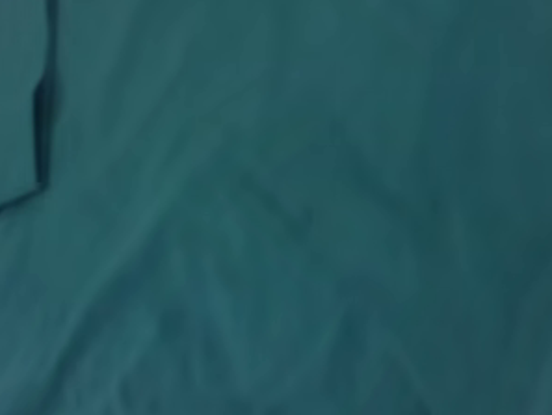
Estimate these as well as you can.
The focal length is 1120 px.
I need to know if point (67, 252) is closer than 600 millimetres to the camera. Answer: yes
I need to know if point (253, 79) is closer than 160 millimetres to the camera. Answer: no
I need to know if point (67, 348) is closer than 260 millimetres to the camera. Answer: no
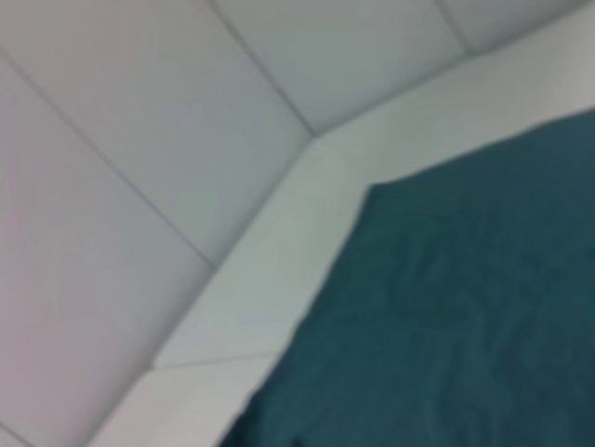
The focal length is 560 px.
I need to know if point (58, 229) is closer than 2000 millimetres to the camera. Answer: yes
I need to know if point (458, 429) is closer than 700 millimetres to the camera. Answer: yes
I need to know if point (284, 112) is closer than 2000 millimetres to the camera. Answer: yes
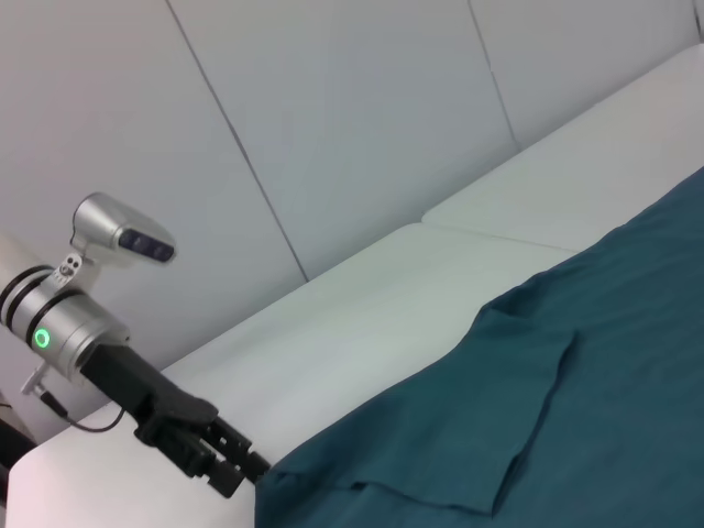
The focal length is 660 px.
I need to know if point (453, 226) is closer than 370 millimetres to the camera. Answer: no
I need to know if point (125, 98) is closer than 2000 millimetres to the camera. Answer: yes
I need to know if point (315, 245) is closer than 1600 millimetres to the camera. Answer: yes
